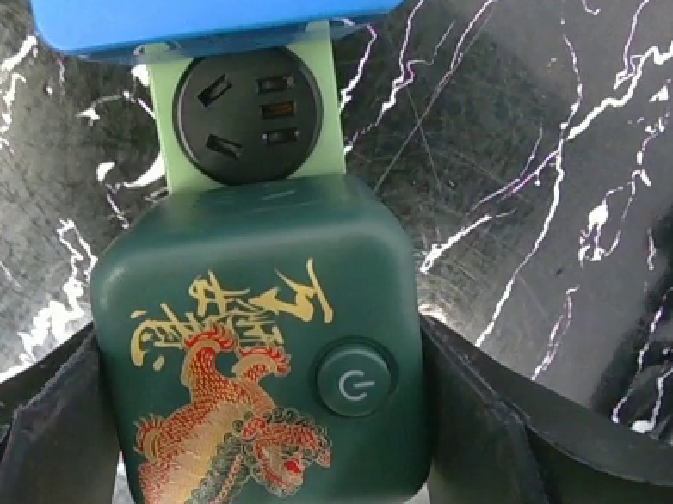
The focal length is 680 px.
farthest of the point at (603, 98) and the point at (167, 150)	The point at (603, 98)
measured depth of the dark green block seen at (238, 270)	115 mm
distance from camera to the point at (475, 104)	207 mm
